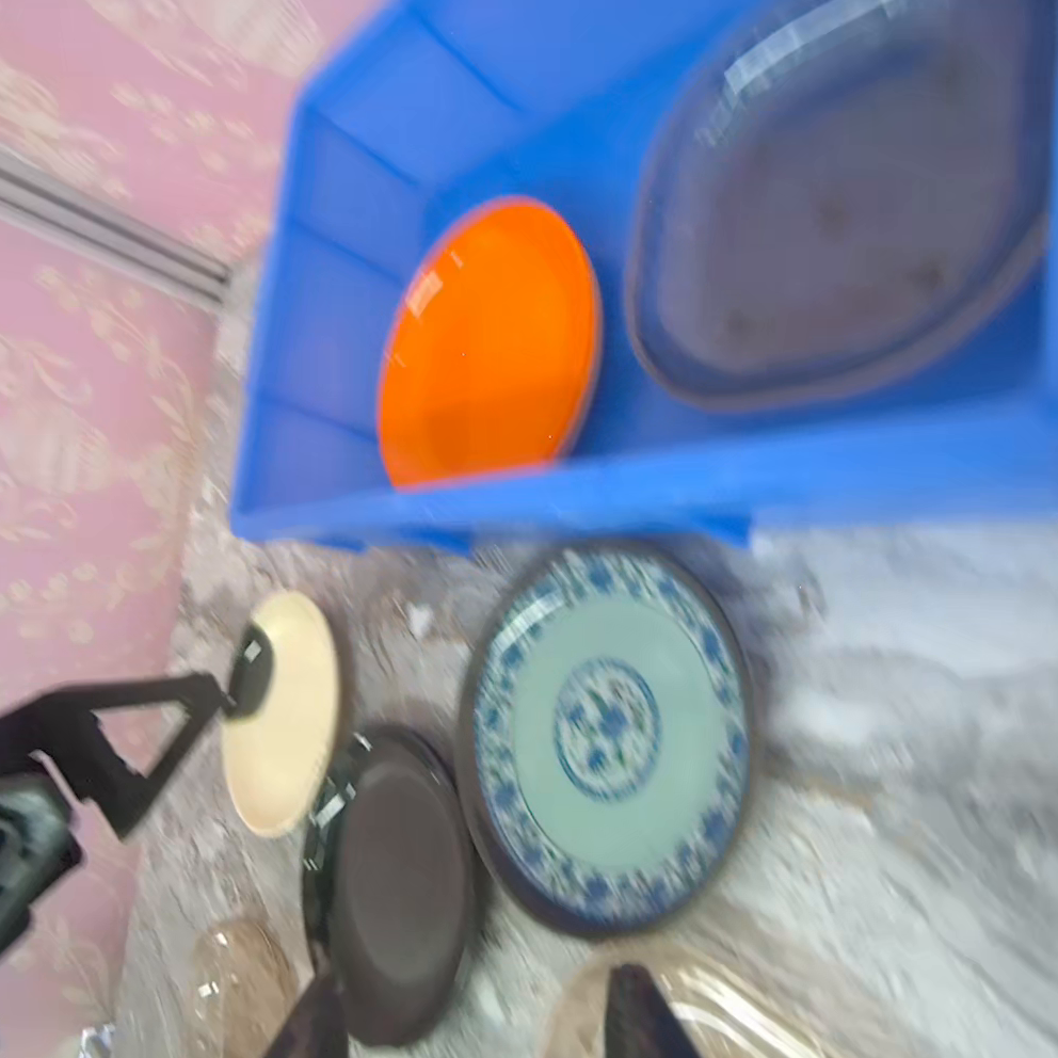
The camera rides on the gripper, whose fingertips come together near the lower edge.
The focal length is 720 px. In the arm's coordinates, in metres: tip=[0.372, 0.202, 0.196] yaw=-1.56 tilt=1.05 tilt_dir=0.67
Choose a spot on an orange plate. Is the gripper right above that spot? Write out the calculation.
Orange plate: at (493, 354)
Going straight down, the gripper lands at: (918, 920)
Error right in the picture: about -0.147 m
Error up in the picture: about 0.242 m
Picture right, in the arm's axes = (cos(yaw), sin(yaw)) = (cos(-1.56), sin(-1.56)) = (0.011, -1.000)
Picture up, in the arm's axes = (-sin(yaw), cos(yaw)) = (1.000, 0.011)
Move = error right * picture right + error up * picture up = -0.147 * (0.011, -1.000) + 0.242 * (1.000, 0.011) = (0.240, 0.150) m
New position = tip + move = (0.372, 0.202) + (0.240, 0.150) = (0.612, 0.352) m
Length of the move = sqrt(0.240^2 + 0.150^2) = 0.283 m
Lined up (within 0.02 m)? 0.283 >= 0.02, so no
